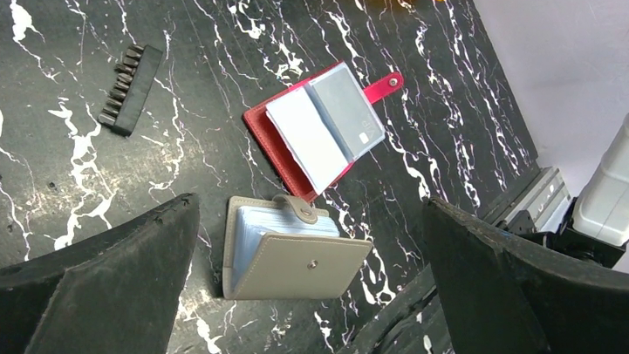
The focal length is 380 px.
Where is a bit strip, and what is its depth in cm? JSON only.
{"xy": [131, 89], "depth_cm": 28.5}
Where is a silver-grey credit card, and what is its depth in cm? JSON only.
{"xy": [349, 115], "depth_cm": 40.1}
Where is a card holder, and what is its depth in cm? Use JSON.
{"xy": [279, 141], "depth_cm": 35.9}
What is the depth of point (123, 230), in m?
0.10
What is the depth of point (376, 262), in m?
0.41
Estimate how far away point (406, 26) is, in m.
0.55
